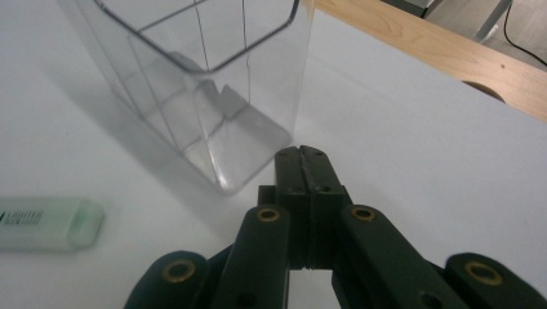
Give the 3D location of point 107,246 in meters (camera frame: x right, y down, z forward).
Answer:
(-0.082, 0.046, 0.138)

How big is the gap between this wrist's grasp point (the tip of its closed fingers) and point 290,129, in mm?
67

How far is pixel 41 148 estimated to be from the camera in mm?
169

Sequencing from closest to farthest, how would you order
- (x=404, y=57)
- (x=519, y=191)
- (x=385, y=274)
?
(x=385, y=274)
(x=519, y=191)
(x=404, y=57)

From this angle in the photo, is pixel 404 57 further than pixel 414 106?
Yes

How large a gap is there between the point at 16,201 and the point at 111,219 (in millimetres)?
43

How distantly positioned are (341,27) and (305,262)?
22.6cm

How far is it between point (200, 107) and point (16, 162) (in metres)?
0.137

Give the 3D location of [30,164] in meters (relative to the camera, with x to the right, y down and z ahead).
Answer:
(-0.142, 0.006, 0.163)

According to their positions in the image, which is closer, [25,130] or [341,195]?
[341,195]

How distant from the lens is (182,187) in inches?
6.19

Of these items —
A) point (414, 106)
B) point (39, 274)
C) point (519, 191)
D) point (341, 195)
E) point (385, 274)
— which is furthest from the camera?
point (414, 106)

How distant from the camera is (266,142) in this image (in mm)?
161

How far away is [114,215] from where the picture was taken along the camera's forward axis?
0.482ft

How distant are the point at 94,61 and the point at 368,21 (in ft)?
0.836

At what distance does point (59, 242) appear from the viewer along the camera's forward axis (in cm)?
12.9

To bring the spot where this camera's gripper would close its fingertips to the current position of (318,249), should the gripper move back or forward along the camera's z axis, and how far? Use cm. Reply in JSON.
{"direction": "back", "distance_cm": 3.4}

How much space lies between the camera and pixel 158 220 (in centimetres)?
14.6

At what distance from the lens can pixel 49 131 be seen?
0.577ft

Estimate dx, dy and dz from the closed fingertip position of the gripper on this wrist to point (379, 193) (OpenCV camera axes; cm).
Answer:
(5.2, 1.6, 4.6)

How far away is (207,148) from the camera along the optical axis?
0.131m

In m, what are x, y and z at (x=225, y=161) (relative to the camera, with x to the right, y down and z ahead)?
(-0.024, 0.004, 0.143)

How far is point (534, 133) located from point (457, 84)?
5.8 centimetres

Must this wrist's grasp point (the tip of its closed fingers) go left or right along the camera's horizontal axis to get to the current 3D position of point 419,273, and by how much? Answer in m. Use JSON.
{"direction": "right", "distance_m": 0.019}

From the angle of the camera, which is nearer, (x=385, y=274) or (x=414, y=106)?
(x=385, y=274)

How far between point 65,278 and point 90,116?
102 mm

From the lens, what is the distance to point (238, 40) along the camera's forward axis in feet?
0.788
